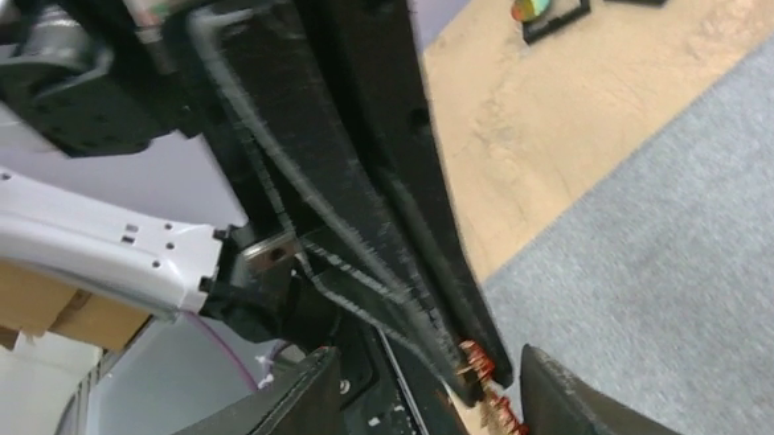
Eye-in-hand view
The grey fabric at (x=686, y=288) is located 26.0 cm from the end effector's fingertips.
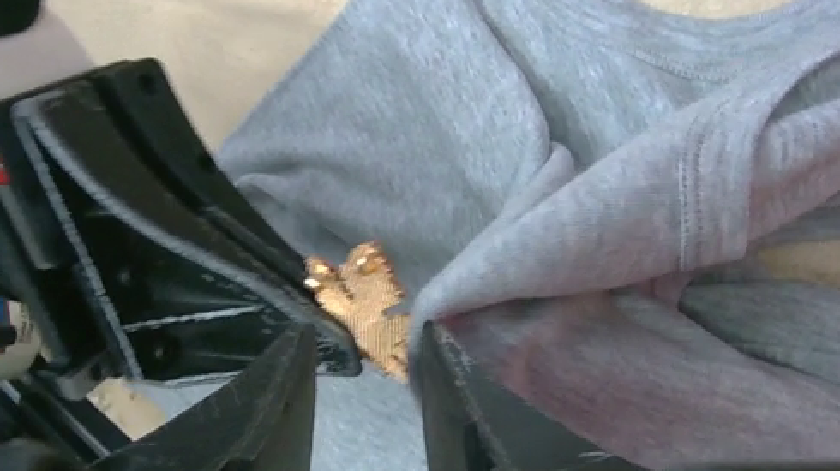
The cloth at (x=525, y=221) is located 4.8 cm from the end effector's fingertips.
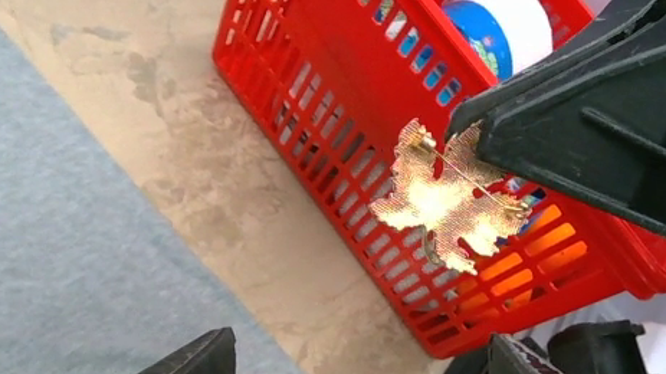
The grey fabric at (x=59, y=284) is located 30.9 cm from the end effector's fingertips.
